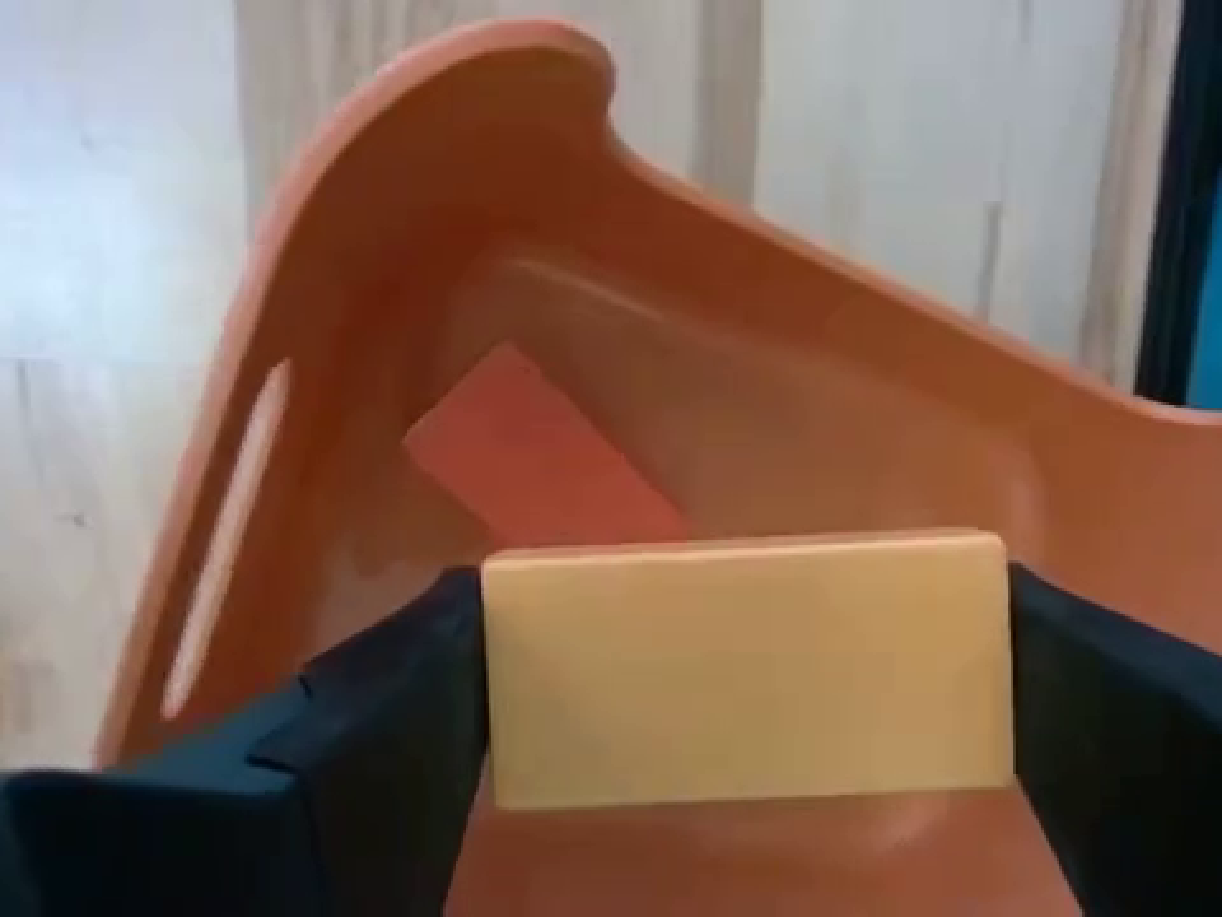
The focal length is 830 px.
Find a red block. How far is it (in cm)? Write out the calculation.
Position in the image: (538, 452)
Edge pixels: (494, 538), (600, 432)
Apparent span = √((600 − 494)² + (538 − 432)²) = 150 px
Physical span ≈ 3.1 cm
Depth = focal length × physical span / apparent span = 830 × 3.1 / 150 = 17.2 cm
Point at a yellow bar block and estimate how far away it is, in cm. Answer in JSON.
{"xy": [747, 668], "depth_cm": 9.4}
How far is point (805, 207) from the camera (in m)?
0.193
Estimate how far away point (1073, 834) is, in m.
0.084
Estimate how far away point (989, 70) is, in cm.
20.8
